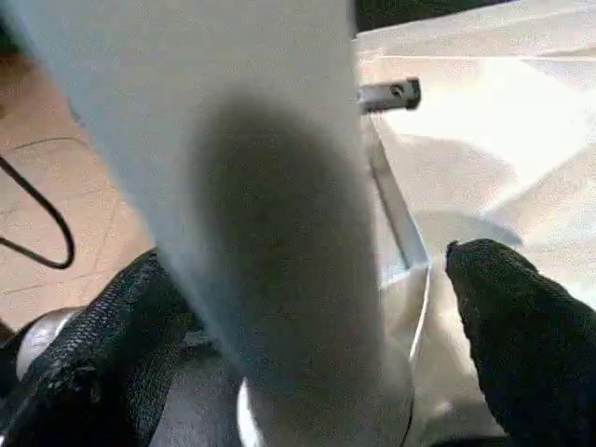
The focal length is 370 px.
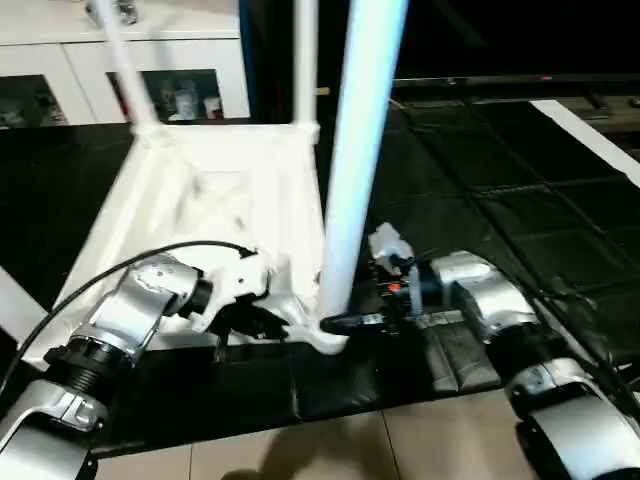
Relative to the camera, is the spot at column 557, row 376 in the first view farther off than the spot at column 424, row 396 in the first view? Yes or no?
no
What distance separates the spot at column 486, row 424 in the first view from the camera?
It's roughly 14.1 centimetres from the lens.
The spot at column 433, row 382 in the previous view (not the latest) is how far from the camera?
Maybe 15.8 centimetres.
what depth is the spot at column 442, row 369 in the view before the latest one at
Close to 16.0 centimetres.
